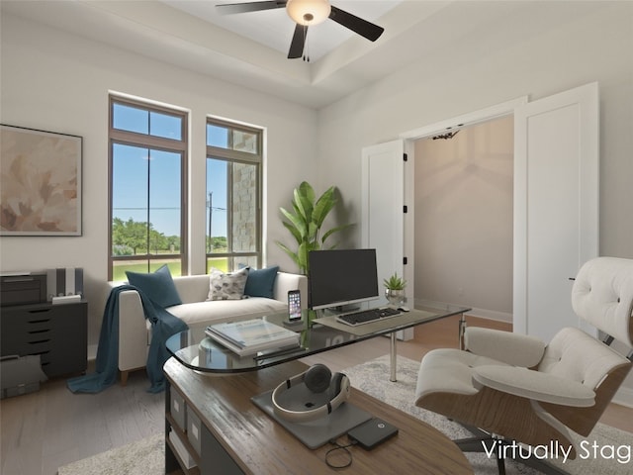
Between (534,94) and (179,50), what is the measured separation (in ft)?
11.3

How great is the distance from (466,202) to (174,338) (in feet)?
15.6

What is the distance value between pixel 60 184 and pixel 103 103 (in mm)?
926

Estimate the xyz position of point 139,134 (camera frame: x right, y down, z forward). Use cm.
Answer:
(-195, -114, 376)

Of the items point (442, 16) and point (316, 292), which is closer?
point (316, 292)

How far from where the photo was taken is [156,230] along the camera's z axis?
3881mm

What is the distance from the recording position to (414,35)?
10.9 ft

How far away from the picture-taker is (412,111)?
3.94 meters

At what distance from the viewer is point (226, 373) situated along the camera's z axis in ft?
4.56

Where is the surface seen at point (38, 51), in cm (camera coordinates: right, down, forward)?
(-253, -168, 310)

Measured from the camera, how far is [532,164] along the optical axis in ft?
9.56

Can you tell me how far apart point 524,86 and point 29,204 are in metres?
4.51

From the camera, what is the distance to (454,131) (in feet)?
12.2

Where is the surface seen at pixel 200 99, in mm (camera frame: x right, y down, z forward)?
(-1390, -1650, 4082)

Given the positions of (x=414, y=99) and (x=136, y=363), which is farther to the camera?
(x=414, y=99)

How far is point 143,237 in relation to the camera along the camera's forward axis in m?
3.79

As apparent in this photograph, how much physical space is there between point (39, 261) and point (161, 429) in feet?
6.75

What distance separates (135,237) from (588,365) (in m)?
3.92

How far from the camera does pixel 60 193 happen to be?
316cm

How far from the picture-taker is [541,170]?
2850 mm

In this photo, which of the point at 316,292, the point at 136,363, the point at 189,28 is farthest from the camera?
the point at 189,28

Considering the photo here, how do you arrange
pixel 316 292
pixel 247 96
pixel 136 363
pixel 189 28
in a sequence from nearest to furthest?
pixel 316 292 < pixel 136 363 < pixel 189 28 < pixel 247 96

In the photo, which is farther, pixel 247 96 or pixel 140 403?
pixel 247 96
